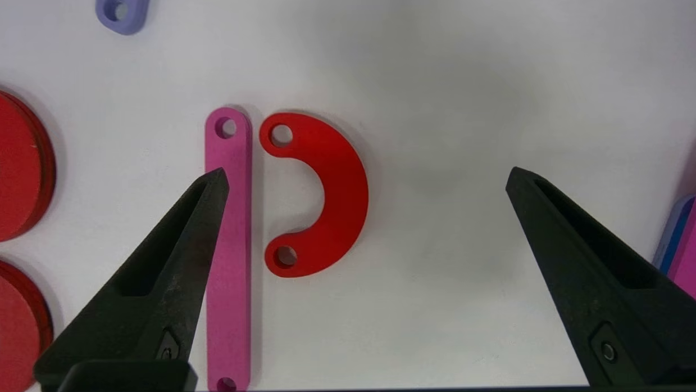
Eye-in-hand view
From the look of it, the pink strip near (229, 247) is 0.153 m from the camera.
From the look of it, the red C-curve near (329, 197) is 0.149 m from the camera.
From the look of it, the spot at (40, 111) is 0.160 m from the camera.
From the look of it, the spot at (642, 261) is 0.080 m from the camera.
From the look of it, the spot at (202, 56) is 0.155 m from the camera.
From the look of it, the spot at (97, 258) is 0.164 m from the camera.
